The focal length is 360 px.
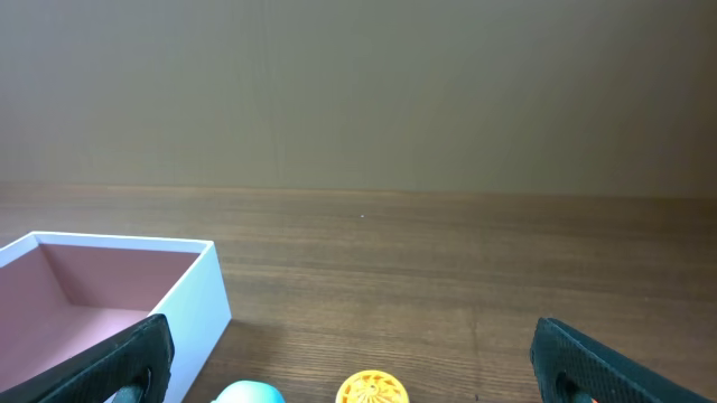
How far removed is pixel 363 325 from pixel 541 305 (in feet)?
0.607

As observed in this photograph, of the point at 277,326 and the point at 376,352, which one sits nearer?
the point at 376,352

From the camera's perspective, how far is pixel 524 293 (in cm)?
38.8

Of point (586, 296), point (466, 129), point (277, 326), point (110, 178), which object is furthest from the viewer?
point (110, 178)

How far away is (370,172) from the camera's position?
0.624m

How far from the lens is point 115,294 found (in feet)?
1.193

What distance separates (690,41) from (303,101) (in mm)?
546

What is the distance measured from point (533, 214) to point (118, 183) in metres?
0.745

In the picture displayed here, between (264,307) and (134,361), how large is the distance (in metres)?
0.313

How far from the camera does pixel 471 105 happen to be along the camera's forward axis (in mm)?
556

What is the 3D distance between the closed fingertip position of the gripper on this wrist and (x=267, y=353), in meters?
0.263

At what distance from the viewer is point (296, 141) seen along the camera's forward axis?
0.615 m

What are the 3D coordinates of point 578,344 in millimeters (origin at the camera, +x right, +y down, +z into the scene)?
(48, 31, 77)

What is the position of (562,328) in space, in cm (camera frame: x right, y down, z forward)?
(4.8, 3.0, 8.3)

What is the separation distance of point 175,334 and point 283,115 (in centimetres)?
40.7

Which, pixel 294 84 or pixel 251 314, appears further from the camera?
pixel 294 84

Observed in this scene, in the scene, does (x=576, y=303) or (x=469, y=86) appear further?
(x=469, y=86)

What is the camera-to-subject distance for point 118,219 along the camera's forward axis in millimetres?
563

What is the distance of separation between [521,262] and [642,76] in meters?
0.332

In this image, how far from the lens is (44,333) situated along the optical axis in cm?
34.4

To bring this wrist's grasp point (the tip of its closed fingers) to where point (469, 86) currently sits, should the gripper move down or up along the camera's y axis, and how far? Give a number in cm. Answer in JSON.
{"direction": "up", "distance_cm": 20.5}

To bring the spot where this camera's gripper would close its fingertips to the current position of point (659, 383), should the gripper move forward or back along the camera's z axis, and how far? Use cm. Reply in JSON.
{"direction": "back", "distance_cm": 3.4}

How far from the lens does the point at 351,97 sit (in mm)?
572

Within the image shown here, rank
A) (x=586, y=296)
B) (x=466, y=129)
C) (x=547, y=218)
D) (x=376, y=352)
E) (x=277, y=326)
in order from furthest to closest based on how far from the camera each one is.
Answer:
(x=466, y=129), (x=547, y=218), (x=586, y=296), (x=277, y=326), (x=376, y=352)

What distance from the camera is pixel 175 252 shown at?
33.2 cm

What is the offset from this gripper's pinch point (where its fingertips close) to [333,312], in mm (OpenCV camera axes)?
(-22, 80, 274)

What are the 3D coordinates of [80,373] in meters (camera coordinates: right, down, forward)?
(-0.049, 0.031, 0.064)
